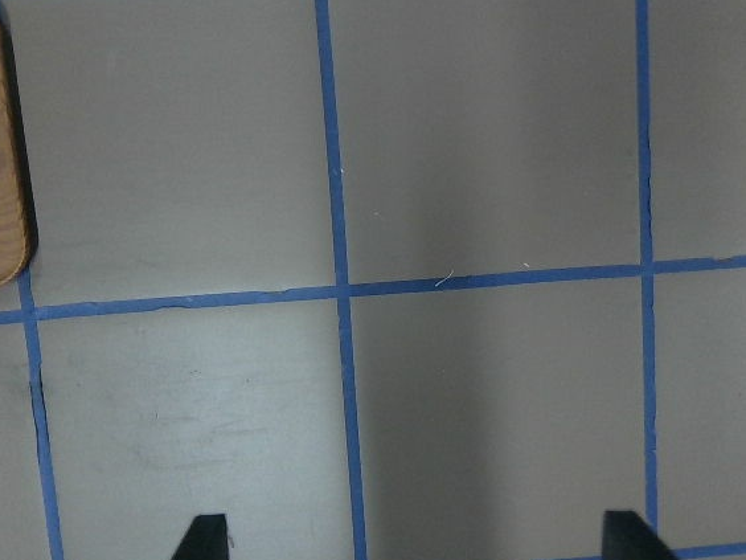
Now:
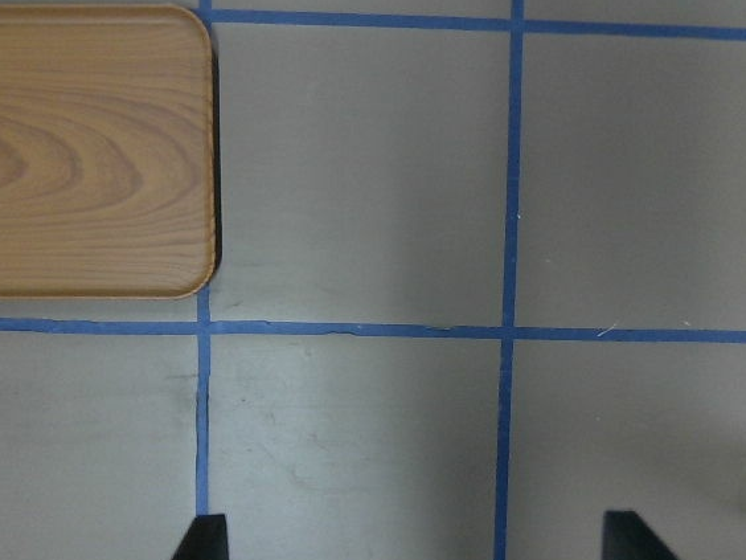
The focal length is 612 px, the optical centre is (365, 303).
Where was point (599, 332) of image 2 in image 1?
[437, 282]
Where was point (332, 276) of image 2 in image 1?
[155, 249]
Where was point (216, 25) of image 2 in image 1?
[4, 0]
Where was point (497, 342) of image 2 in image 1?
[333, 301]
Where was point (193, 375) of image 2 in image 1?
[24, 364]
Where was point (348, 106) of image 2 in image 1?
[151, 72]
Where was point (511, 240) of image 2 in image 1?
[335, 196]
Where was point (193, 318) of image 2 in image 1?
[17, 306]
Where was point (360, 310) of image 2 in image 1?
[188, 282]
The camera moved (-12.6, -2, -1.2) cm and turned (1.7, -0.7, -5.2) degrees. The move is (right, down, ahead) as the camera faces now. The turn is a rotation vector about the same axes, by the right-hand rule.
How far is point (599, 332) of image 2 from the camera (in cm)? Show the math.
Match in image 1: (437, 282)
Lens distortion: small
Corrected for the turn = (437, 282) rotated by (-1.7, 0.7, 5.2) degrees = (445, 307)
Parallax in x = 445 - 599 = -154 px
Pixels from centre = 445 - 365 = 80 px
Depth = (focal length * move right - pixels from centre * move ahead) / parallax = (612 * (-12.6) - 80 * (-1.2)) / (-154) = (-7711.2 - (-96)) / (-154) = -7615.2 / (-154) = 49.4 cm
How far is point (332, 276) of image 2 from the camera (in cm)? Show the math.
Match in image 1: (155, 249)
Lens distortion: small
Corrected for the turn = (155, 249) rotated by (-1.7, 0.7, 5.2) degrees = (169, 249)
Parallax in x = 169 - 332 = -163 px
Pixels from centre = 169 - 365 = -196 px
Depth = (focal length * move right - pixels from centre * move ahead) / parallax = (612 * (-12.6) - (-196) * (-1.2)) / (-163) = (-7711.2 - 235.2) / (-163) = -7946.4 / (-163) = 48.8 cm
